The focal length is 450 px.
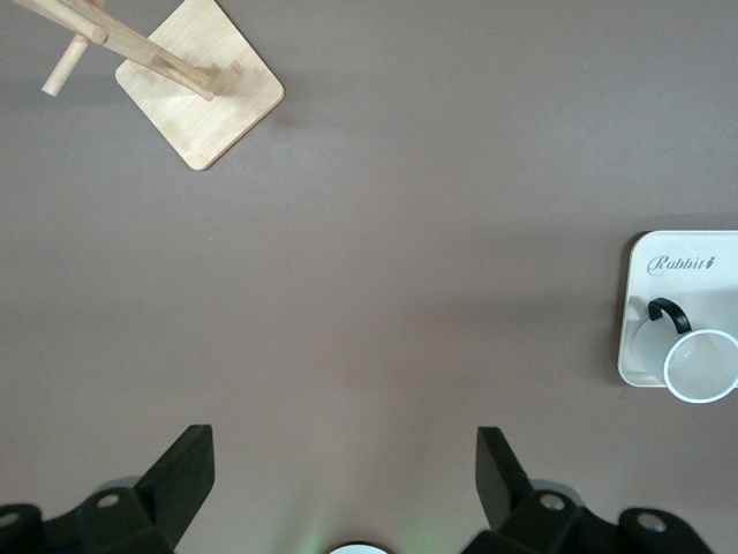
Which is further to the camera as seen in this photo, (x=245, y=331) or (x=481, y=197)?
(x=245, y=331)

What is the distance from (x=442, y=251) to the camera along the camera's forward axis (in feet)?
1.994

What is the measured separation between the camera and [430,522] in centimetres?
69.4

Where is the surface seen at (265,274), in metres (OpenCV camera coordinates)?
(-0.149, -0.011, 0.622)

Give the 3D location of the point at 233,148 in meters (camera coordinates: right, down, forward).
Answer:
(-0.184, -0.176, 0.589)

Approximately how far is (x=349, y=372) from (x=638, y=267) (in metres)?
0.422

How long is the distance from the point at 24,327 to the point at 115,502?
70.8cm

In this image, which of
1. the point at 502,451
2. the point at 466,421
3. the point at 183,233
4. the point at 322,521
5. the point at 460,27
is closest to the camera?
the point at 502,451

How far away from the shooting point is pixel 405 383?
64.8cm

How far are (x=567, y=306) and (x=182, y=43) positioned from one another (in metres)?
0.611

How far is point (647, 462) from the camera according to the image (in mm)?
662

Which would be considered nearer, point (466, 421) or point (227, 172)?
point (227, 172)

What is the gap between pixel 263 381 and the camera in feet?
2.150

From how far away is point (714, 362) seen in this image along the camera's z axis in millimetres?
577

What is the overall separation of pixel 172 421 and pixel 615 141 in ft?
2.422

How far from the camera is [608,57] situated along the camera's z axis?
552mm

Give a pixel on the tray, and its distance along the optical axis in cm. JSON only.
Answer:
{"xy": [682, 263], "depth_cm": 59.7}

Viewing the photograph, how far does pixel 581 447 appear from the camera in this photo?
2.166 ft

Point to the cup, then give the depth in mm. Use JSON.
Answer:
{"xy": [701, 365], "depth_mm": 597}
